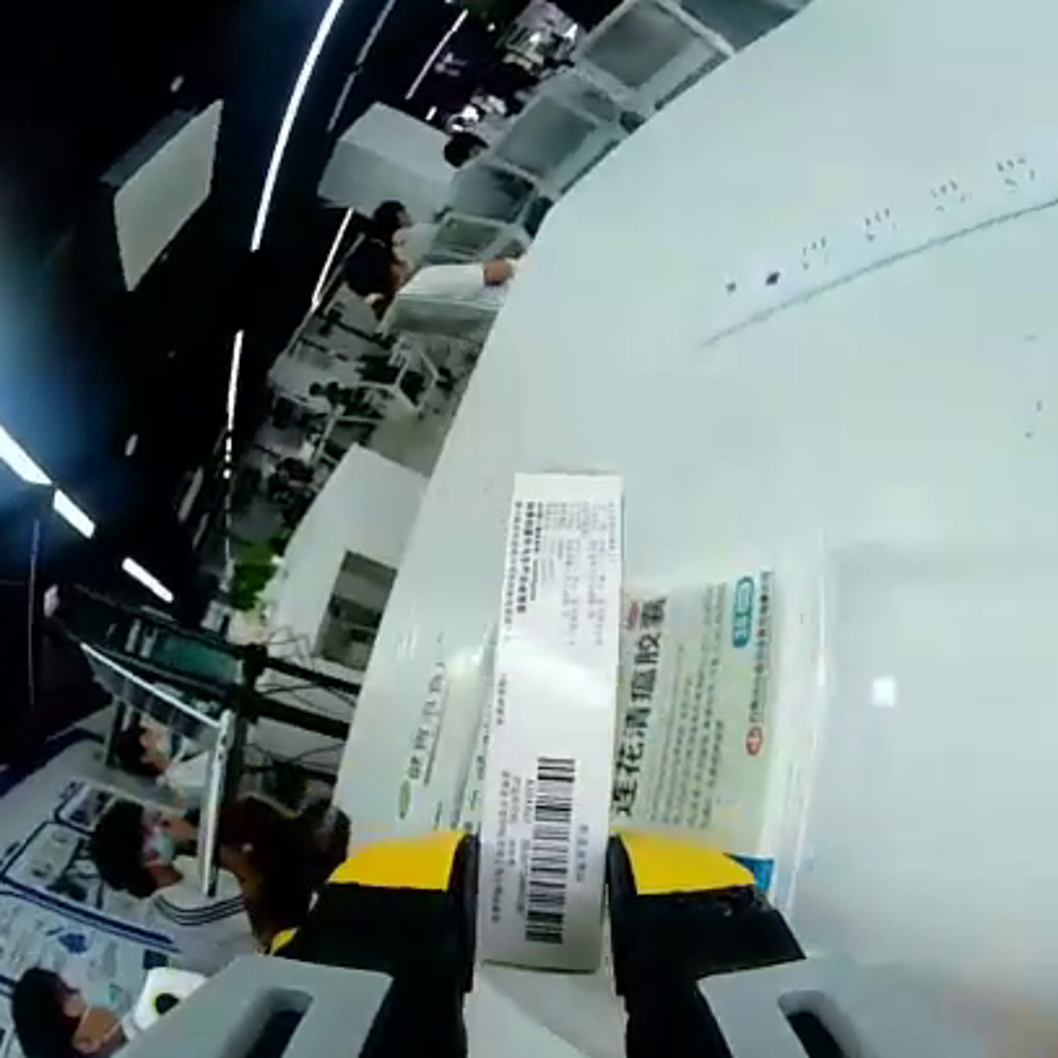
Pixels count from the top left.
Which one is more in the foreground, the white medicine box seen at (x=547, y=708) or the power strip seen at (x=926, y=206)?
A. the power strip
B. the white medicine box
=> B. the white medicine box
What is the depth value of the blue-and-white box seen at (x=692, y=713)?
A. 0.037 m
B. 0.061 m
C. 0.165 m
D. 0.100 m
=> C. 0.165 m
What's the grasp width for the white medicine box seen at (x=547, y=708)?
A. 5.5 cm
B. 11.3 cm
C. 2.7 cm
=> C. 2.7 cm
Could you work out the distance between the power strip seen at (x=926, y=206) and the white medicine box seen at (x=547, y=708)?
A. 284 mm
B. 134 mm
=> A. 284 mm
